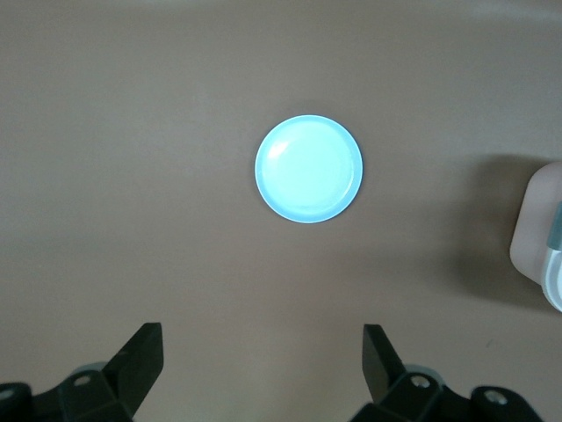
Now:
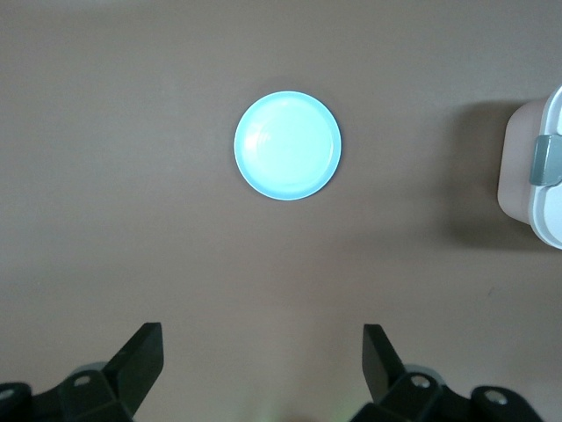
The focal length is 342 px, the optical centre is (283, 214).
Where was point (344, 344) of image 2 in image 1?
[335, 373]
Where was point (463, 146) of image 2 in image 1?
[482, 195]
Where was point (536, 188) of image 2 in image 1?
[553, 252]
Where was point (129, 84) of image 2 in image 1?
[162, 85]
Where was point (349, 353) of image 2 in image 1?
[338, 383]
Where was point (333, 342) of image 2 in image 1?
[323, 369]
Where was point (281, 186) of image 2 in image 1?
[296, 207]
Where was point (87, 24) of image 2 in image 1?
[130, 21]
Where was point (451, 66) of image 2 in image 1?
[482, 115]
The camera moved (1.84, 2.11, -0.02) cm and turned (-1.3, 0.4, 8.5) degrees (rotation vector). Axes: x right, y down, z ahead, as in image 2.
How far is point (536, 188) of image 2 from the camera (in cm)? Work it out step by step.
In image 1: (553, 252)
Lens distortion: small
With the camera's turn undone = (553, 252) rotated by (1.3, -0.4, -8.5) degrees = (551, 204)
Disparity in y = 204 - 188 = 16 px
Pixels from centre = 204 - 214 = -10 px
Depth = (focal length * move down - pixels from centre * move ahead) / disparity = (342 * 2.11 - (-10) * (-0.02)) / 16 = (721.62 - 0.2) / 16 = 721.42 / 16 = 45.1 cm
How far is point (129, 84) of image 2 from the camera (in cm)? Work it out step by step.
In image 1: (162, 85)
Lens distortion: small
With the camera's turn undone = (162, 85) rotated by (1.3, -0.4, -8.5) degrees = (140, 96)
Disparity in y = 96 - 84 = 12 px
Pixels from centre = 96 - 214 = -118 px
Depth = (focal length * move down - pixels from centre * move ahead) / disparity = (342 * 2.11 - (-118) * (-0.02)) / 12 = (721.62 - 2.36) / 12 = 719.26 / 12 = 59.9 cm
